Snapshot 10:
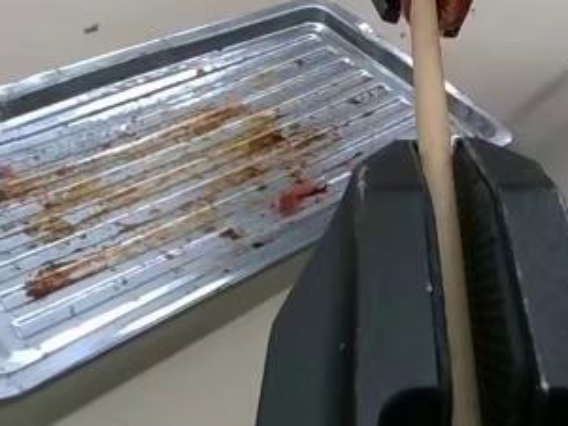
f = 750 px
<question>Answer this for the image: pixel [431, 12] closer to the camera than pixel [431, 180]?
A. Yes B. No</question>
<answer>B. No</answer>
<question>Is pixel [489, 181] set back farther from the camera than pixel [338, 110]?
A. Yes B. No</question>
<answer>B. No</answer>
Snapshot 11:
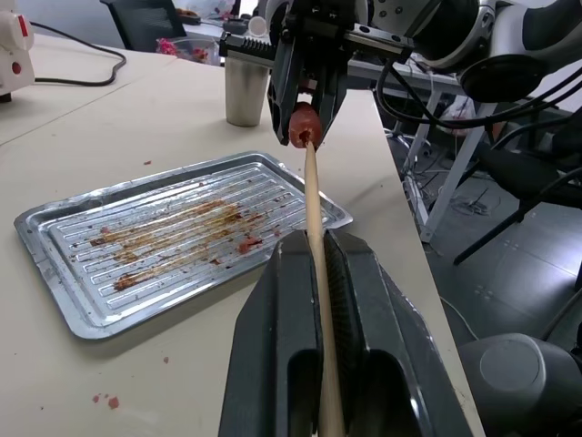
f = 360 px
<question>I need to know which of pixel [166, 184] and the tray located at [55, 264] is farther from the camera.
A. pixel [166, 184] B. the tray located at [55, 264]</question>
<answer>A. pixel [166, 184]</answer>
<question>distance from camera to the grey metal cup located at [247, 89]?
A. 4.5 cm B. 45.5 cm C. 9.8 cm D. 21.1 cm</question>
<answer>B. 45.5 cm</answer>
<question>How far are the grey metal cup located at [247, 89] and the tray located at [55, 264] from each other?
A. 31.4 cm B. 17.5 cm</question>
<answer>A. 31.4 cm</answer>
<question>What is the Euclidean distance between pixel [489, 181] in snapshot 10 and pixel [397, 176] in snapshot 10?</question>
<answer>1.0 cm.</answer>
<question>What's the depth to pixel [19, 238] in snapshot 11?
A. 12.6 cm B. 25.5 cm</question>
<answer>B. 25.5 cm</answer>
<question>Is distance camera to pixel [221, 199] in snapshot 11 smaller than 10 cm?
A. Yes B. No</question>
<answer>B. No</answer>
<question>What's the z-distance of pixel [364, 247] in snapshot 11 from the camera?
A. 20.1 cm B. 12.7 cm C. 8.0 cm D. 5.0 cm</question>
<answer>C. 8.0 cm</answer>
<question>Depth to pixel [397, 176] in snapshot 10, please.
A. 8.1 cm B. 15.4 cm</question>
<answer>A. 8.1 cm</answer>
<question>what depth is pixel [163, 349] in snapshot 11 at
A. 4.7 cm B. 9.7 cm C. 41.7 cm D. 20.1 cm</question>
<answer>D. 20.1 cm</answer>
